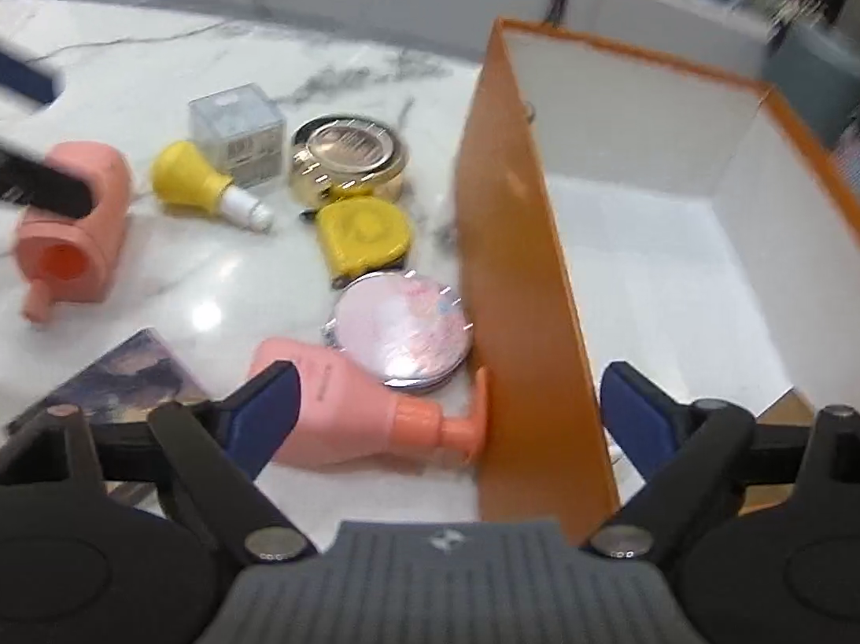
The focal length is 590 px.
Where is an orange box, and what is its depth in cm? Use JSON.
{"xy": [650, 212], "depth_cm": 42.4}
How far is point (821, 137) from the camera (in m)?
1.181
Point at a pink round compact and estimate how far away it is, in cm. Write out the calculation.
Location: (401, 326)
Opposite edges: (346, 287), (460, 364)
Size in pixels = √((460 − 346)² + (364 − 287)²) = 138 px
Physical size ≈ 6.9 cm
Depth = focal length × physical size ÷ size in pixels = 590 × 6.9 ÷ 138 = 29.5 cm
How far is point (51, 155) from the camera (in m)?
0.262
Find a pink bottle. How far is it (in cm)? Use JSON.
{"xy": [348, 415], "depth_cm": 22.0}
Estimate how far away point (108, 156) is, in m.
0.273
